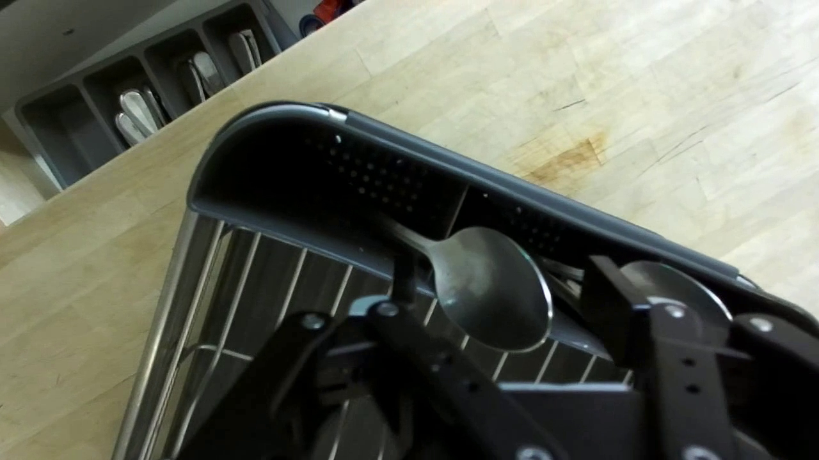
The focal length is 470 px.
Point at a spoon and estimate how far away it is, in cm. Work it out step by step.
Pixel: (490, 290)
Edge pixels: (439, 303), (524, 251)
Span in pixels = √((524 − 439)² + (303 − 251)²) = 100 px
Real span ≈ 4.0 cm
Distance from the camera = focal length × real span ÷ span in pixels = 470 × 4.0 ÷ 100 = 18.8 cm
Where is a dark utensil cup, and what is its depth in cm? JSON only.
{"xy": [537, 198], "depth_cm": 20.2}
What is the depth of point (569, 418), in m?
0.088
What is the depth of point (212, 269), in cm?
28.1
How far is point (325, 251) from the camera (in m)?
0.192
